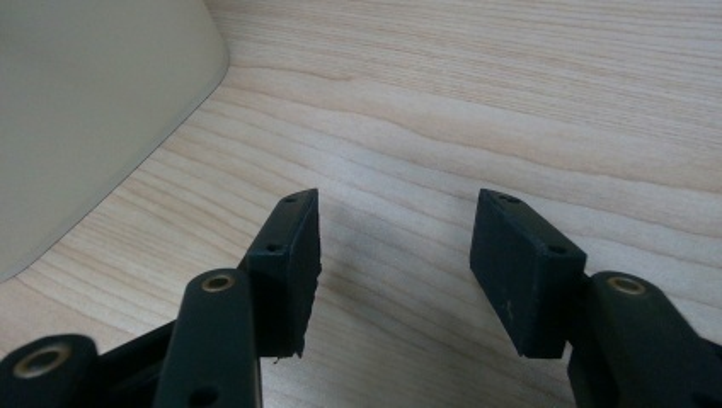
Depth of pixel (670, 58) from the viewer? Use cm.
13.0 cm.

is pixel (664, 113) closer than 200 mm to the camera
Yes.

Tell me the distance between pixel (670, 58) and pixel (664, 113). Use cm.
2.5 cm.

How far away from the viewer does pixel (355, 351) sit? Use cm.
10.4 cm.

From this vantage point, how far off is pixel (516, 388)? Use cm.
9.4 cm.

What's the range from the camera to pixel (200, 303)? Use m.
0.061 m.

